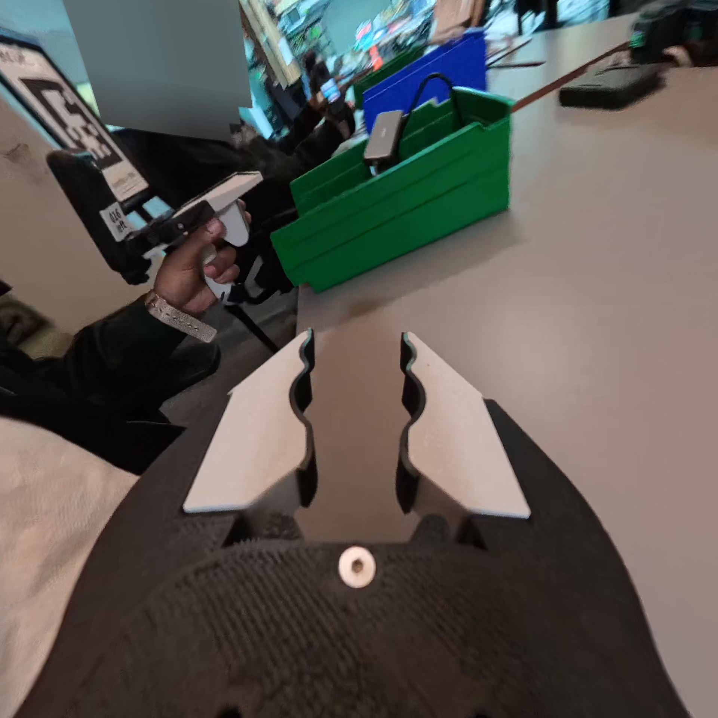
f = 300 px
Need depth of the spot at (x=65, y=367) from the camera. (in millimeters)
383 millimeters
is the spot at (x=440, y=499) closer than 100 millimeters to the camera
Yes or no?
Yes
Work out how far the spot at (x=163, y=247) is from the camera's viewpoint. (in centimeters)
31.7 centimeters
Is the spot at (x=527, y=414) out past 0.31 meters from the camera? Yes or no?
No
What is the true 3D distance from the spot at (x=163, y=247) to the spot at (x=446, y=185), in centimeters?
31.0 centimeters
